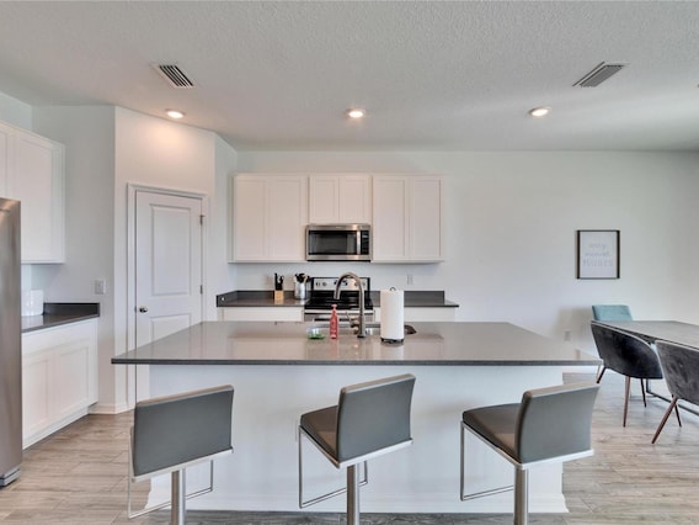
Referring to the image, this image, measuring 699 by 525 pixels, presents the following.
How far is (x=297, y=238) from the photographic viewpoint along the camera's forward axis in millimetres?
4210

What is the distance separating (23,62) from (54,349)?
1.97 metres

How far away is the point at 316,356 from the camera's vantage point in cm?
175

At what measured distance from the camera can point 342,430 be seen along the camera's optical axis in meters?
1.39

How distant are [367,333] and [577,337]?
336 centimetres

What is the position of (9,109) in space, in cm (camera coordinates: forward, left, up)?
(310, 276, 124)

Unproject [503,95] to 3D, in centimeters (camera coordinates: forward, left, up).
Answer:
(289, -120, 129)

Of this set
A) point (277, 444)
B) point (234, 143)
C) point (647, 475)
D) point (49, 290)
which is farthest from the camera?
point (234, 143)

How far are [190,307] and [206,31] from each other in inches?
95.1

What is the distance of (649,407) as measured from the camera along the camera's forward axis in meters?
3.39

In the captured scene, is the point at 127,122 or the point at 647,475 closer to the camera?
the point at 647,475

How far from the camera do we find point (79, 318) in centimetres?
303

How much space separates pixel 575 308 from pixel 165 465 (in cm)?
453

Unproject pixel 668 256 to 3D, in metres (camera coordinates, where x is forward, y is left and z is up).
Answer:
(4.38, -3.77, 0.07)

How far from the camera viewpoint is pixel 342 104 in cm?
307

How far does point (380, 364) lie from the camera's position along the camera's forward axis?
167 centimetres

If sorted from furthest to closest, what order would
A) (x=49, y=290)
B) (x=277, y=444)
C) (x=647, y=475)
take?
(x=49, y=290)
(x=647, y=475)
(x=277, y=444)

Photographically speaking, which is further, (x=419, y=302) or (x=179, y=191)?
(x=419, y=302)

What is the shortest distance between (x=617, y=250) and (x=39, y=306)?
230 inches

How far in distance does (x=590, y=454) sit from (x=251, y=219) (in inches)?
143

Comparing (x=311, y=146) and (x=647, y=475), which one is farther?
(x=311, y=146)

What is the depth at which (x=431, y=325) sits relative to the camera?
253 cm

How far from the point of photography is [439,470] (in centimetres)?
197
